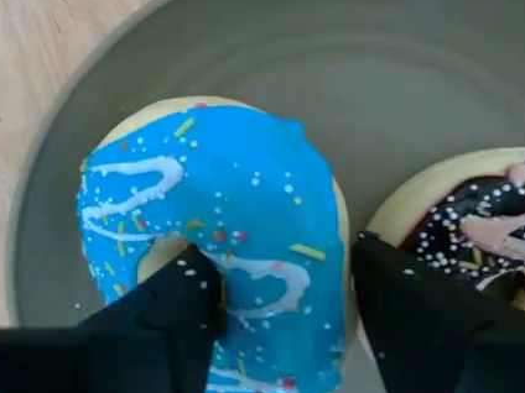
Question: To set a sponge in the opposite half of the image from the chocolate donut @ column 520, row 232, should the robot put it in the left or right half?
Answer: Left.

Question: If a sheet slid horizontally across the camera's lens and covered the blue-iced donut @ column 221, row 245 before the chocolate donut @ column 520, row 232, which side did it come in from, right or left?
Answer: Left.

